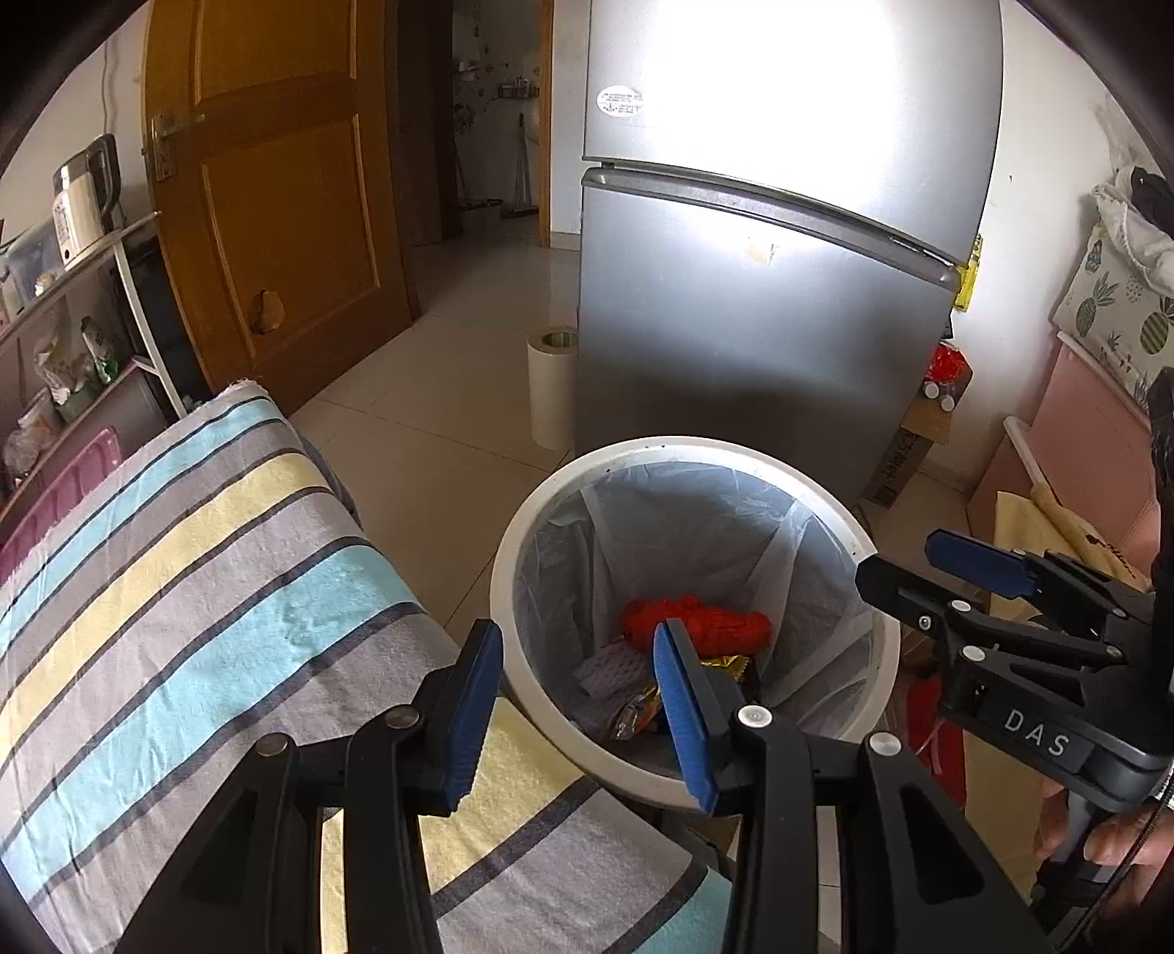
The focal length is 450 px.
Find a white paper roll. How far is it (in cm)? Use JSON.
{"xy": [552, 386], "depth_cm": 87.2}
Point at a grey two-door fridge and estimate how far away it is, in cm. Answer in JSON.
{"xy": [771, 279], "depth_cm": 43.7}
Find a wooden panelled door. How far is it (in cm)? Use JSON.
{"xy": [279, 184], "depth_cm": 71.7}
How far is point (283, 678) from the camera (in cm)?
14.7
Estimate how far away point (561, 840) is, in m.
0.12
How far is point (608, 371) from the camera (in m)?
0.64
